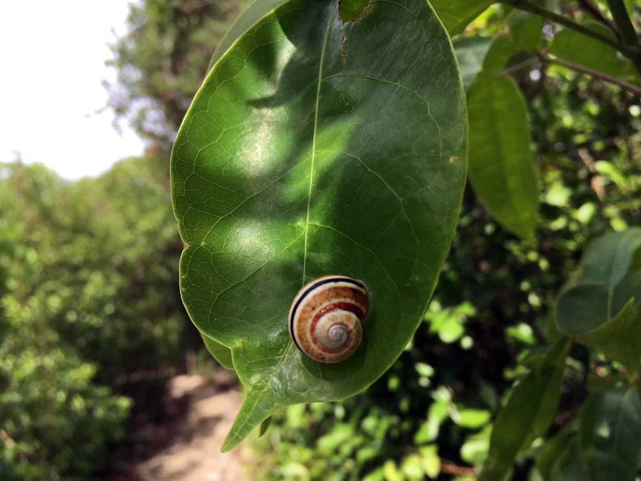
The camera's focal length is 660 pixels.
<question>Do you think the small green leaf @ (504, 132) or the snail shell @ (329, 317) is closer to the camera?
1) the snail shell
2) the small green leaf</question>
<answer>1)</answer>
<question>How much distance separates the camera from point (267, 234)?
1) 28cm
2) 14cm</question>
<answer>2)</answer>
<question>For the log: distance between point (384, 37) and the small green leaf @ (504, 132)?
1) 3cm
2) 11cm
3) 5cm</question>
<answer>2)</answer>
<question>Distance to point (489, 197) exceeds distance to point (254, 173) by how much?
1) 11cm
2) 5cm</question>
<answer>1)</answer>
